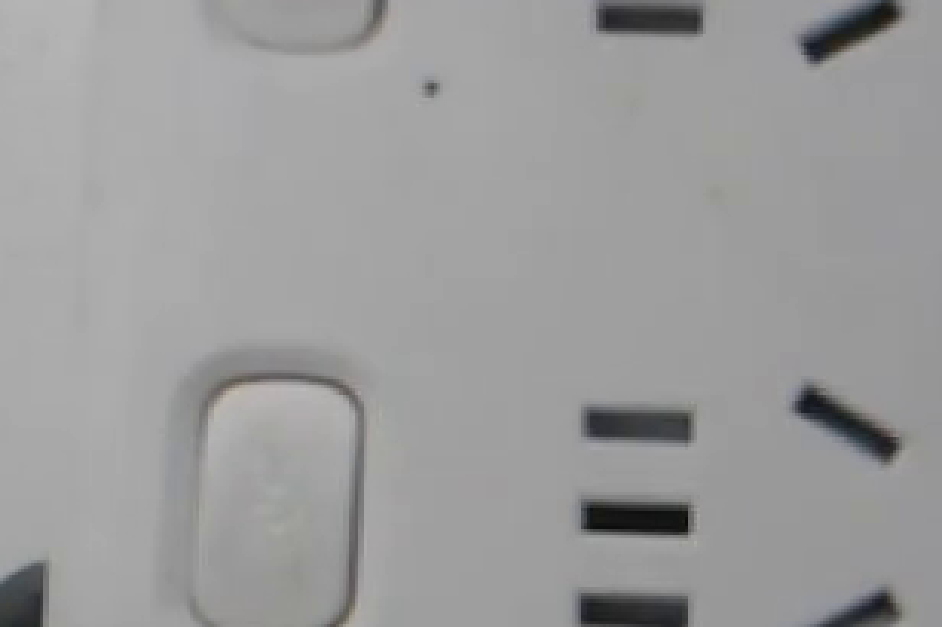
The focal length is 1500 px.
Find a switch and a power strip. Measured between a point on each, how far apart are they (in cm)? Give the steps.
Switch: pixel (282, 438), depth ≈ 9.9 cm
Power strip: pixel (561, 616), depth ≈ 9.6 cm
Offset across the image ≈ 2.1 cm
Depth offset = 9.9 - 9.6 = 0.3 cm
Total distance = √(offset across the image² + depth offset²) = √(2.1² + 0.3²) = 2.1 cm
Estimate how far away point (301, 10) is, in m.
0.104
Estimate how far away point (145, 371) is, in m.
0.100
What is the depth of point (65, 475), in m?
0.101
